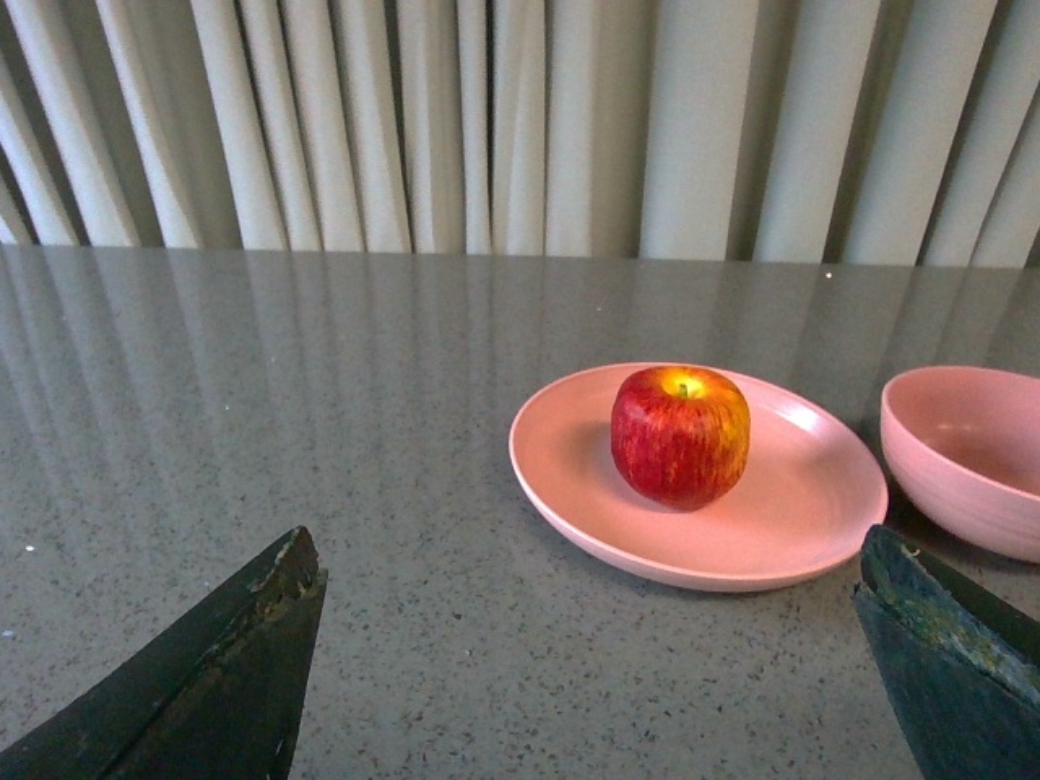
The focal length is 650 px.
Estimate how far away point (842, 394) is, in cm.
46.5
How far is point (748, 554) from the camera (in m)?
0.309
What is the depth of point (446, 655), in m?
0.260
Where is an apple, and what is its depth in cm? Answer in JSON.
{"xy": [681, 434], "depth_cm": 30.1}
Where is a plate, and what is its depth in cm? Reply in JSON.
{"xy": [715, 545], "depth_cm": 31.5}
